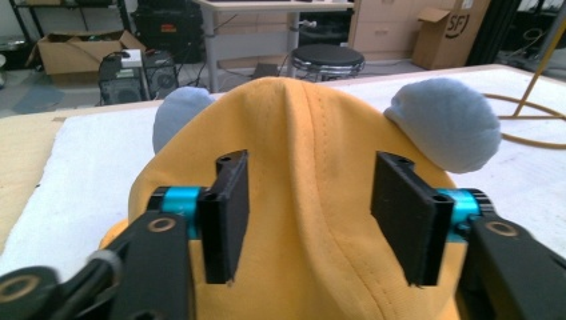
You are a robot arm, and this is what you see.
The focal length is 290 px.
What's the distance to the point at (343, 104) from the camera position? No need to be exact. 123 millimeters
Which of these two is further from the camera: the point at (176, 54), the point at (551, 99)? the point at (176, 54)
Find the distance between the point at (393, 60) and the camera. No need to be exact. 3048 millimeters
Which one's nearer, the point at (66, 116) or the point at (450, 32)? the point at (66, 116)
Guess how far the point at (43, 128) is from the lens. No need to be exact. 342 millimeters
